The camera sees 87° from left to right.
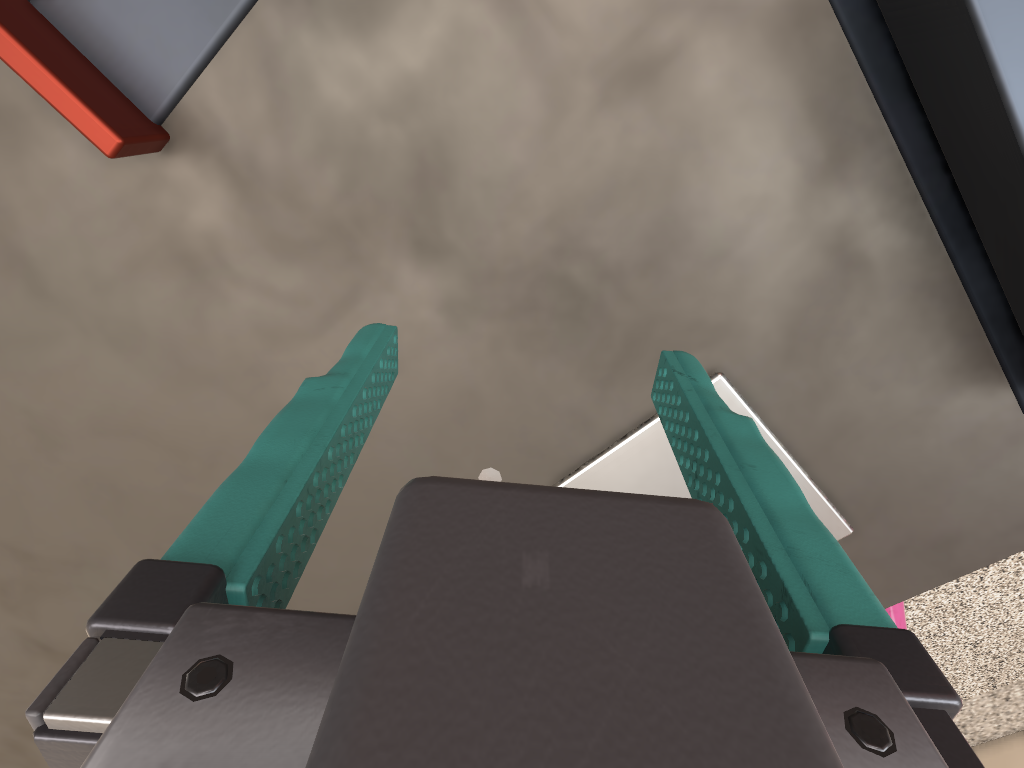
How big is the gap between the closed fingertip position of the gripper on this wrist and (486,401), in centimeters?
9.4

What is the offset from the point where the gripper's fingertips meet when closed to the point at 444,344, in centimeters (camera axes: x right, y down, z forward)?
(-3.6, -1.1, 7.8)

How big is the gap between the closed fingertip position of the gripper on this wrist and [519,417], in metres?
0.10

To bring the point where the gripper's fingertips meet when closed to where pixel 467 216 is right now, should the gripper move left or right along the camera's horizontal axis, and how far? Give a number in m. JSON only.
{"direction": "left", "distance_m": 0.023}

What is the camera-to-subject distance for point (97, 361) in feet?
0.84

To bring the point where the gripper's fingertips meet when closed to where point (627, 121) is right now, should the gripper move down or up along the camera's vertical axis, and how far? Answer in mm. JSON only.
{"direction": "up", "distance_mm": 91}

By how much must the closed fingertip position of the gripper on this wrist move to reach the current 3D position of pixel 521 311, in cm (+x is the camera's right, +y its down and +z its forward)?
(-0.1, -2.5, 6.9)

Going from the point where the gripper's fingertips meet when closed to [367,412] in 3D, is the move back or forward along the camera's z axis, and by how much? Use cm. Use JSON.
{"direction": "back", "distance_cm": 3.5}

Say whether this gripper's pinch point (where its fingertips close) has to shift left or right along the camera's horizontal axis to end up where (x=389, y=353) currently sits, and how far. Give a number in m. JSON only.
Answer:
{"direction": "left", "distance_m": 0.040}

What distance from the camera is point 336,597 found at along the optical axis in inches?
12.95

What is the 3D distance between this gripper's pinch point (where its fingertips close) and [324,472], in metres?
0.08

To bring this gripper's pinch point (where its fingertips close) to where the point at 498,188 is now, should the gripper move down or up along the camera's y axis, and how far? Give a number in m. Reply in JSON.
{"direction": "up", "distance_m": 0.071}

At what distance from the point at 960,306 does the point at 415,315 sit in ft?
0.78

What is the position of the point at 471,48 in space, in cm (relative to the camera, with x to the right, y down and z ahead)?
(-1.4, -12.0, 19.1)

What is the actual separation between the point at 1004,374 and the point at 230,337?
356 mm

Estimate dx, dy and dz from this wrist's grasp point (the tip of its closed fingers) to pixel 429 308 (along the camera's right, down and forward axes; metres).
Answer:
(-0.042, -0.027, 0.070)

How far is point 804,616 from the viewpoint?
0.262 feet

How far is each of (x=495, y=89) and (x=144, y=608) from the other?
19.2 cm

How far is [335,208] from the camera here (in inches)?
8.62

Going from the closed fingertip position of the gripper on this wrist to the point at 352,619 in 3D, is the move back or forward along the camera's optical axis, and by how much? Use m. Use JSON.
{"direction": "back", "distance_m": 0.108}
